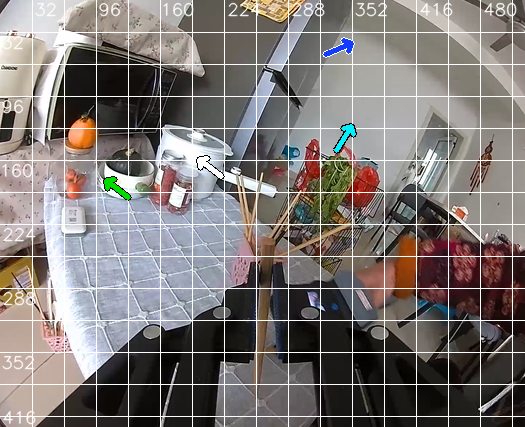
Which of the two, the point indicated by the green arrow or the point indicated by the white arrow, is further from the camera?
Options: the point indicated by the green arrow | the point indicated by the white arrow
the point indicated by the white arrow

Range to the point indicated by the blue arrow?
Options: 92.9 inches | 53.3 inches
92.9 inches

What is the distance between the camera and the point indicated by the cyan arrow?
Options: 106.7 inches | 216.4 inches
106.7 inches

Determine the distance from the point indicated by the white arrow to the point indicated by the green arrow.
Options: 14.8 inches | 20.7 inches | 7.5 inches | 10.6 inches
10.6 inches

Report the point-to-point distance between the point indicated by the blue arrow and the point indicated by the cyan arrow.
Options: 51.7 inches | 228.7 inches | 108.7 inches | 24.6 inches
51.7 inches

